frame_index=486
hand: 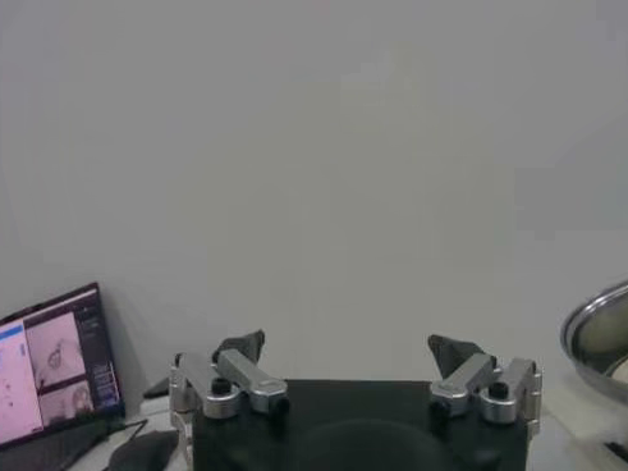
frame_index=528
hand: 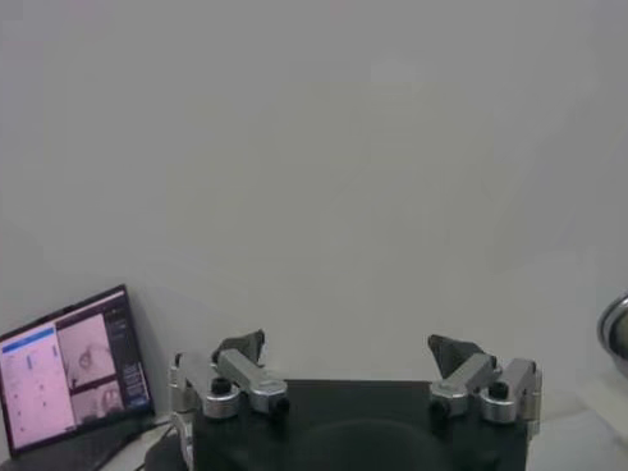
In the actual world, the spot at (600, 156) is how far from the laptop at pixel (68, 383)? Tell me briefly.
Around 1002 mm, point to point.
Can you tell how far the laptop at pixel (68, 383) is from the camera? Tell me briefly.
Close to 828 mm.
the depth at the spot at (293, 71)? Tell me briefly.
700 mm.
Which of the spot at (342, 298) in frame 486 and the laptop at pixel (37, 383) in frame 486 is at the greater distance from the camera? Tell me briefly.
I'd go with the laptop at pixel (37, 383) in frame 486.
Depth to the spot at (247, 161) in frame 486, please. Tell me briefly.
Roughly 724 mm.
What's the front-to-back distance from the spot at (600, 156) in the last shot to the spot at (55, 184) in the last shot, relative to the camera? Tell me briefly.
Estimated 274 mm.
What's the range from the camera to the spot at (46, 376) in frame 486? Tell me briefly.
805 mm.
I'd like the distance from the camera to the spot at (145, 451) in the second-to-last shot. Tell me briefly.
Roughly 487 mm.
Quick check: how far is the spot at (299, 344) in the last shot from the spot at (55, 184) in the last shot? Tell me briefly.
roughly 581 mm
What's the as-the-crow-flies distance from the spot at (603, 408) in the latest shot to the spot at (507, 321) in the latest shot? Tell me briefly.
roughly 330 mm
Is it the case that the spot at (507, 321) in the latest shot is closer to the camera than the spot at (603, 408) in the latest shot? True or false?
False.
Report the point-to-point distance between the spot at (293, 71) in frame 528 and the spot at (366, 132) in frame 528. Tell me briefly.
approx 162 mm
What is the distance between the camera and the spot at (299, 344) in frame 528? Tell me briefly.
Maybe 735 mm.
